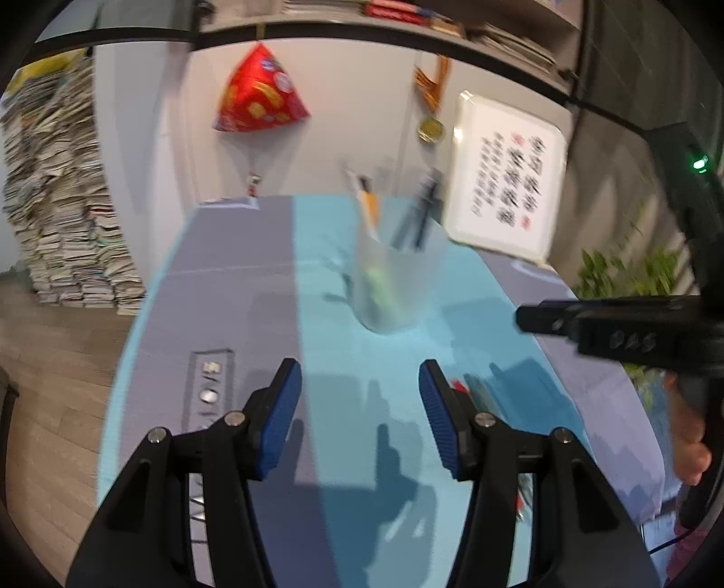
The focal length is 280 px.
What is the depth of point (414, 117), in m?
0.550
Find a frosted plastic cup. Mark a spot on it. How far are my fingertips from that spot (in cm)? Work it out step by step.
Where the fingertips would meet: at (363, 367), depth ≈ 13.1 cm
Frosted plastic cup: at (393, 282), depth ≈ 21.5 cm
Forward = object depth − fingertip depth = 21.5 − 13.1 = 8.4 cm
Right of the fingertips ≈ 2.3 cm
Down from the fingertips ≈ -4.4 cm
Total distance = √(forward² + right² + down²) = √(8.4² + 2.3² + (-4.4)²) = 9.8 cm
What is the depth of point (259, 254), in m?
0.319
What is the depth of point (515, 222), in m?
0.370
